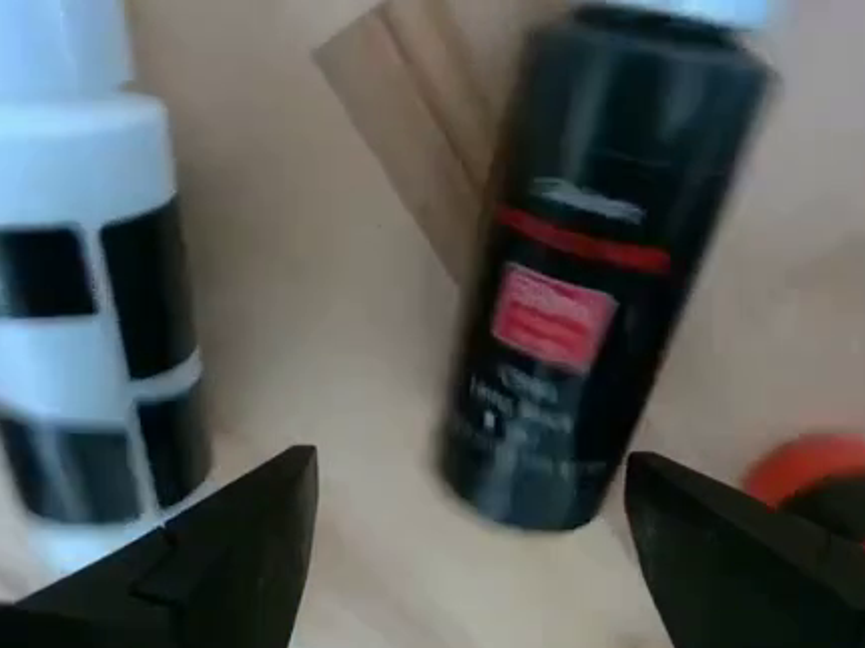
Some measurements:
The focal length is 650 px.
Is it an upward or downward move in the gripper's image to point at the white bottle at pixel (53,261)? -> Up.
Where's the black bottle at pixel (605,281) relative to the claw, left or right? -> Right.
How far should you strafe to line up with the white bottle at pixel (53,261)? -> Left by 2.3 inches.
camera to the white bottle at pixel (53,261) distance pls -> Around 3.3 inches.
